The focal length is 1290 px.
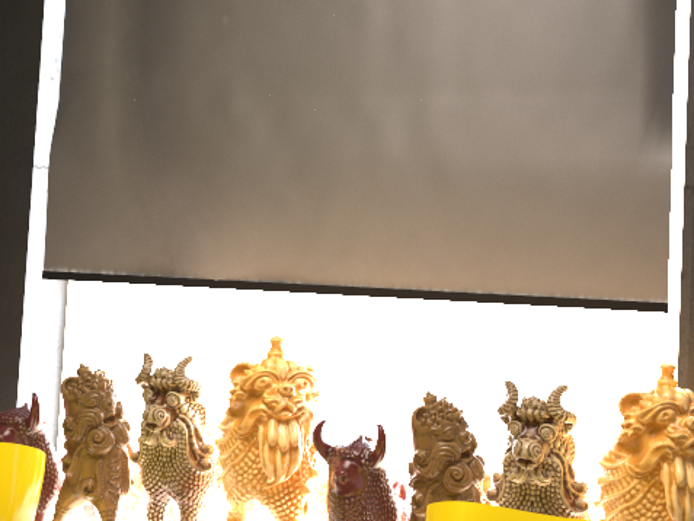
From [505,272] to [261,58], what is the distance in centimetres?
111

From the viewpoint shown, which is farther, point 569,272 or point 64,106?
point 64,106

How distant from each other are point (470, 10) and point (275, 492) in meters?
1.64

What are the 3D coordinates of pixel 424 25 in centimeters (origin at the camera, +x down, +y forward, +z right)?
(-76, 415, 25)

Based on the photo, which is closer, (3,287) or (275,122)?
(275,122)

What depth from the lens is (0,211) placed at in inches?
184

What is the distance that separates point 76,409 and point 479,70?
1624mm

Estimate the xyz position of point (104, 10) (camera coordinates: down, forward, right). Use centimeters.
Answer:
(-89, 456, -87)

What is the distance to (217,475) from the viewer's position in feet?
12.4

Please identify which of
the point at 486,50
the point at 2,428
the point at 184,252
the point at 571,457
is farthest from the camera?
the point at 184,252

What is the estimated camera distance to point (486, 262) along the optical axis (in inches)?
159

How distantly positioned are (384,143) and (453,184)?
0.27m

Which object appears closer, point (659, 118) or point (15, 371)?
point (659, 118)

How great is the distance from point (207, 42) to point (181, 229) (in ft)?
2.12

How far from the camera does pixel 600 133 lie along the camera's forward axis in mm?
3932

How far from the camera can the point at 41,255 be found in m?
4.71

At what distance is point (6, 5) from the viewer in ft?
15.4

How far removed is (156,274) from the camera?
4.45 meters

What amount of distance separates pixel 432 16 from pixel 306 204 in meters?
0.74

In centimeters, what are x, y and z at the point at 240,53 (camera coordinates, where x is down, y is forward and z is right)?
(-71, 435, -36)

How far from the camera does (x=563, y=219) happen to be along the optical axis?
3.96 metres

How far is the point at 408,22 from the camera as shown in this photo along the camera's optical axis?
13.7 feet

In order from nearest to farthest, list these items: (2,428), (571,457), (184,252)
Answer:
(571,457) < (2,428) < (184,252)
